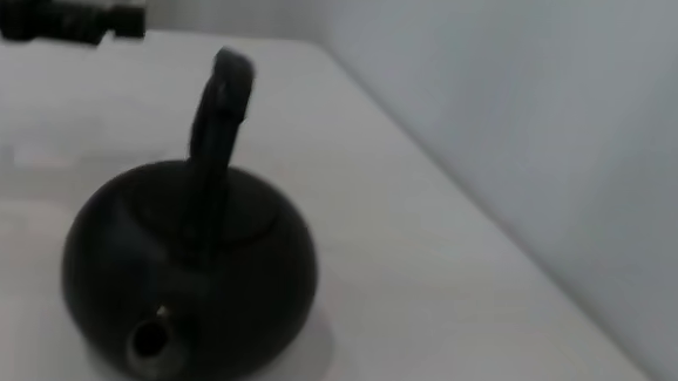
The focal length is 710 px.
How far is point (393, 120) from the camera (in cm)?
67.0
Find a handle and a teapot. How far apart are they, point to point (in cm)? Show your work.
Handle: at (217, 126), depth ≈ 30.2 cm
Teapot: at (191, 272), depth ≈ 31.5 cm
Gap in the image plane ≈ 6.5 cm
Depth gap = 31.5 - 30.2 = 1.3 cm
Distance = sqrt(gap in the image plane^2 + depth gap^2) = sqrt(6.5^2 + 1.3^2) = 6.6 cm
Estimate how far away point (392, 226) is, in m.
0.52
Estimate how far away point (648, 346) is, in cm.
43.8
